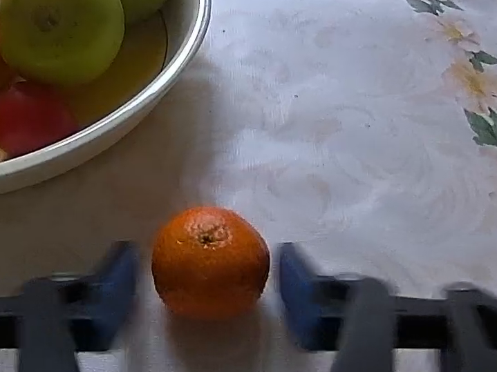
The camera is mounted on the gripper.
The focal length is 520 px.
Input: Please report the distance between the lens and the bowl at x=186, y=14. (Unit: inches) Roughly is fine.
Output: The camera is 9 inches from the bowl at x=186, y=14.
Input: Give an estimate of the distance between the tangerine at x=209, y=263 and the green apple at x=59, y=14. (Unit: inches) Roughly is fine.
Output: Somewhere around 4 inches.
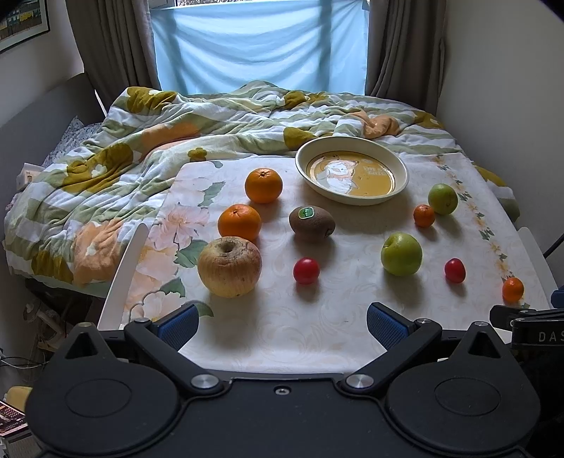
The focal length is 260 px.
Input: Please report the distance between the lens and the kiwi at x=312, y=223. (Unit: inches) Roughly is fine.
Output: The camera is 13 inches from the kiwi at x=312, y=223.
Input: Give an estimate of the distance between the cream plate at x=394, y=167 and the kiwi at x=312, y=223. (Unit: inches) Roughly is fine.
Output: Somewhere around 9 inches.
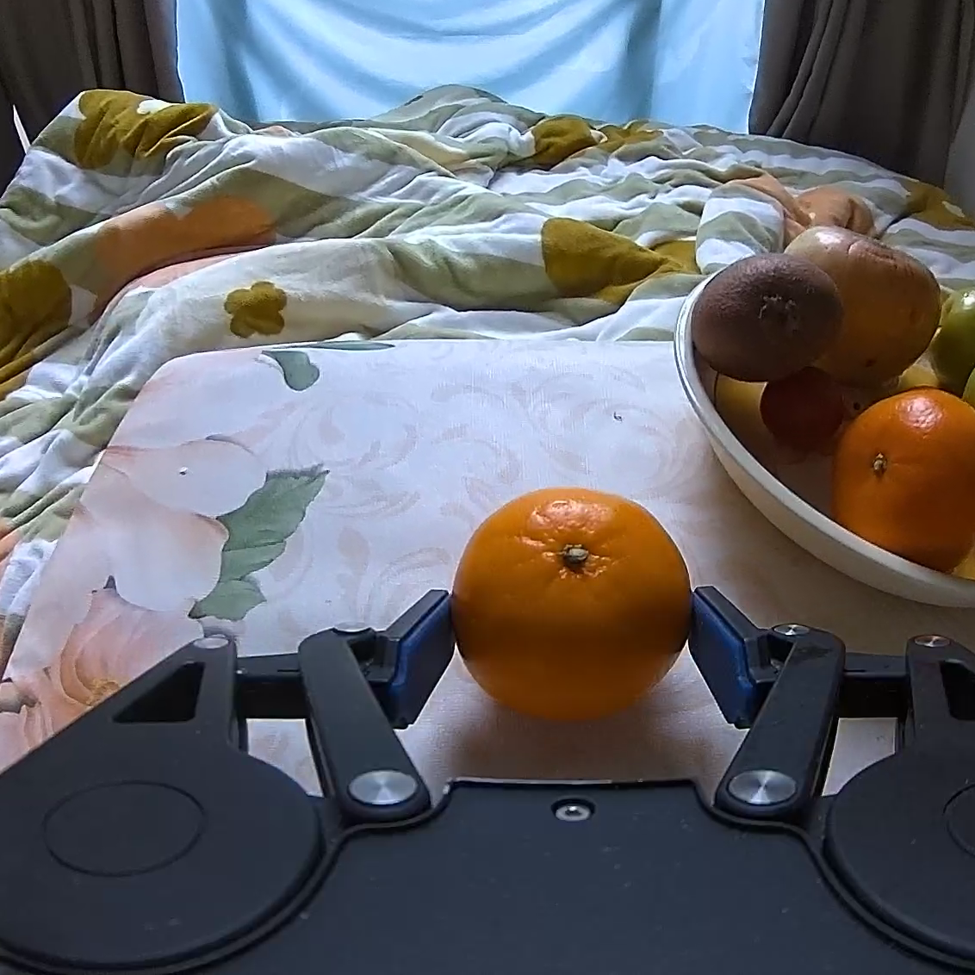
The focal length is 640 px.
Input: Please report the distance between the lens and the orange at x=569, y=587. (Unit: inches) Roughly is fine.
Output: The camera is 5 inches from the orange at x=569, y=587.
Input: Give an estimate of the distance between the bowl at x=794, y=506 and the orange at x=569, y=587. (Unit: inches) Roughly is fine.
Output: Somewhere around 3 inches.
